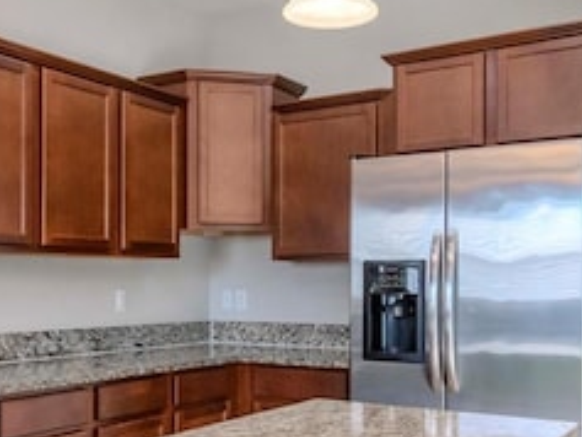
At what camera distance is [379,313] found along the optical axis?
3508 mm

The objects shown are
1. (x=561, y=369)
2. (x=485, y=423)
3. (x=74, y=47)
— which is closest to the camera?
(x=485, y=423)

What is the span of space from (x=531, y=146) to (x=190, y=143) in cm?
168

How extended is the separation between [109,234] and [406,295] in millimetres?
1326

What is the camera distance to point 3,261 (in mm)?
3502

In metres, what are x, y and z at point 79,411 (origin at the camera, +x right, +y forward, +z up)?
(-0.82, 3.05, -0.75)

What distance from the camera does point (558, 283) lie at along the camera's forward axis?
3145mm

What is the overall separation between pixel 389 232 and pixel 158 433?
1.31 meters

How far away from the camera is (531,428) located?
1984 mm

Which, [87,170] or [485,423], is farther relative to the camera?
[87,170]

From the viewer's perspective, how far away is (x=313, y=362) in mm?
3880

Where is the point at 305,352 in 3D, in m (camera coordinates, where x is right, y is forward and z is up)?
(0.07, 4.29, -0.70)

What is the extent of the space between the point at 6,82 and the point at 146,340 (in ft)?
5.60

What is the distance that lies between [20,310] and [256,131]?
152cm

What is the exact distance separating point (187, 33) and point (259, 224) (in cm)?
137

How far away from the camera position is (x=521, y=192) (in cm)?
323

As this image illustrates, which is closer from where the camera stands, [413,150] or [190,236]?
[413,150]

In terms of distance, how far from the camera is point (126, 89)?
150 inches

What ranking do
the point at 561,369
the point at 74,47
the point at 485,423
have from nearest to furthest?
the point at 485,423 < the point at 561,369 < the point at 74,47

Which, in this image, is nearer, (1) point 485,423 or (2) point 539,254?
(1) point 485,423

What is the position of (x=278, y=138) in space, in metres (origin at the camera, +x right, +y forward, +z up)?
(-0.08, 4.30, 0.41)

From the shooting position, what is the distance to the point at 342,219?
409 cm

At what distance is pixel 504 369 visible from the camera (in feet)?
10.5
